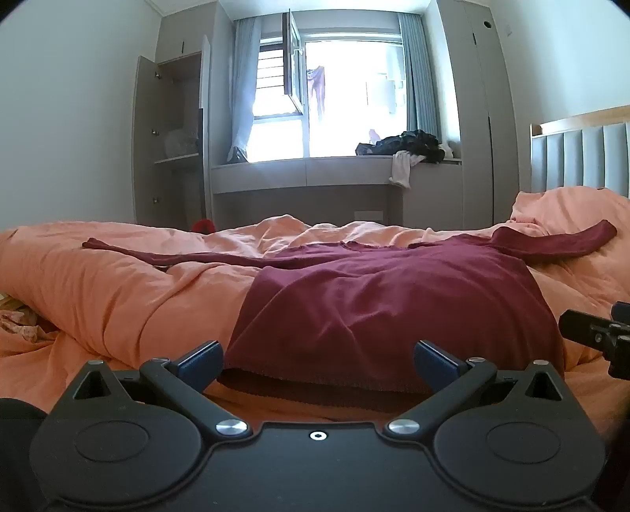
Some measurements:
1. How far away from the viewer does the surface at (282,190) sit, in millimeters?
That's 2460 millimeters.
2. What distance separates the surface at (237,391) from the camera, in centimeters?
The surface at (237,391) sits about 25.6 centimeters away.
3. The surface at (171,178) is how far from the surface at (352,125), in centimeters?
Somewhere around 181.6 centimeters.
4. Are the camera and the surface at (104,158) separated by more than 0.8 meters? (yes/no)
yes
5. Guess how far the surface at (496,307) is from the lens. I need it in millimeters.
Close to 282 millimeters.
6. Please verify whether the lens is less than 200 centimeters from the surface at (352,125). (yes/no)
no
